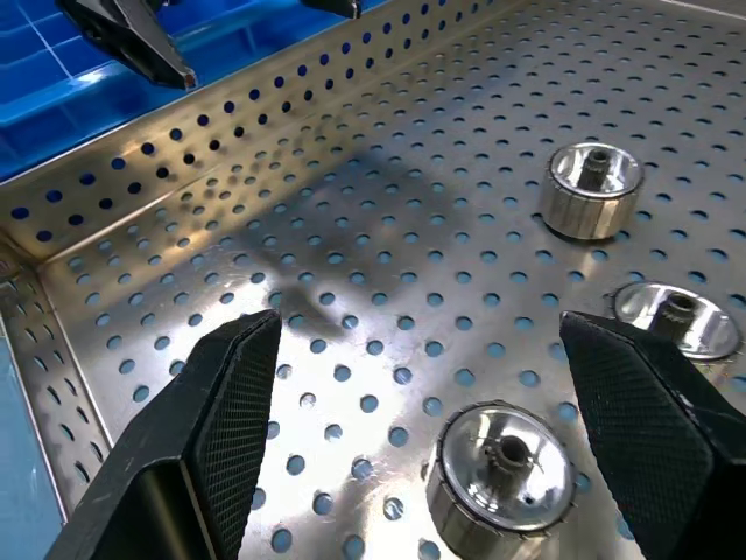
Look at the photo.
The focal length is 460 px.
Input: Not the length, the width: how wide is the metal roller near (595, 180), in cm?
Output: The real width of the metal roller near (595, 180) is roughly 3.4 centimeters.
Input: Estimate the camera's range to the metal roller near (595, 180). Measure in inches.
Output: The metal roller near (595, 180) lies at roughly 6.8 inches from the camera.
